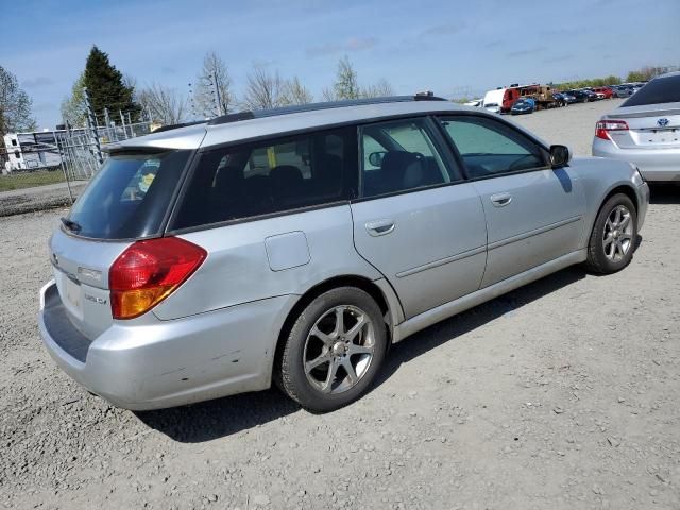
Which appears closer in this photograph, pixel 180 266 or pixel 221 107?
pixel 180 266

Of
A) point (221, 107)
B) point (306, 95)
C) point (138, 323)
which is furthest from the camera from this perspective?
point (306, 95)

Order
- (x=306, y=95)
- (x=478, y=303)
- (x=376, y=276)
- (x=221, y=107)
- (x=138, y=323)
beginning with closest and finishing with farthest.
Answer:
(x=138, y=323) → (x=376, y=276) → (x=478, y=303) → (x=221, y=107) → (x=306, y=95)

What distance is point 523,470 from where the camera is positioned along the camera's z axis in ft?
8.20

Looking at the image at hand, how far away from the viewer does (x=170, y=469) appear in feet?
9.11

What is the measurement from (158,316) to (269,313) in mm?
537

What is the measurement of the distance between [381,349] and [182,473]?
4.25 feet

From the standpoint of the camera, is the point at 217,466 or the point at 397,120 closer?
the point at 217,466

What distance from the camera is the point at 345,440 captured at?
2.86m

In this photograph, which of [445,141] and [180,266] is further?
[445,141]

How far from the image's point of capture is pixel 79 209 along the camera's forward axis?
3211 millimetres

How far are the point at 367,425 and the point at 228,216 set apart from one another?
1.35m

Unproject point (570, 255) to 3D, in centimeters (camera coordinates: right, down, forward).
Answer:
(187, 0, 441)

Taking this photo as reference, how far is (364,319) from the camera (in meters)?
3.17

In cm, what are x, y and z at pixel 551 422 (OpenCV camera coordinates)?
(110, 87, 282)

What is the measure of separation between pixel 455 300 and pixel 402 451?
1237 mm

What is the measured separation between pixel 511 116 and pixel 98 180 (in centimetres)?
4473

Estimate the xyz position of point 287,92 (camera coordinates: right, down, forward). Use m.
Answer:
(-3.07, -9.46, 31.67)

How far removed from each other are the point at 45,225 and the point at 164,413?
30.6ft

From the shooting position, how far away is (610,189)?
15.0ft

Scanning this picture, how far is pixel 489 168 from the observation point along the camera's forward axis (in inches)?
154

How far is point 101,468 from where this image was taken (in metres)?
2.83

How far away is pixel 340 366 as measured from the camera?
10.3ft
